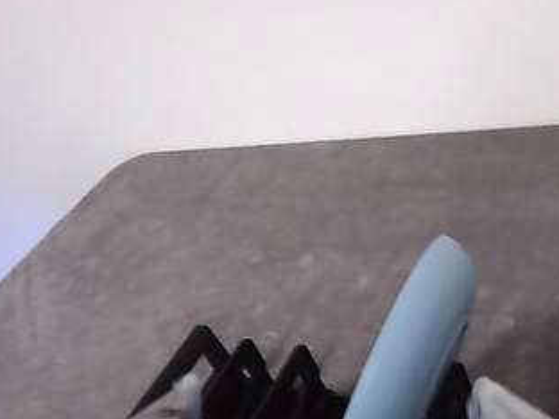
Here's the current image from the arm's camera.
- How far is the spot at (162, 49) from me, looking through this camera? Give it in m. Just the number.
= 0.994
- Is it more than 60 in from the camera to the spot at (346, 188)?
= no
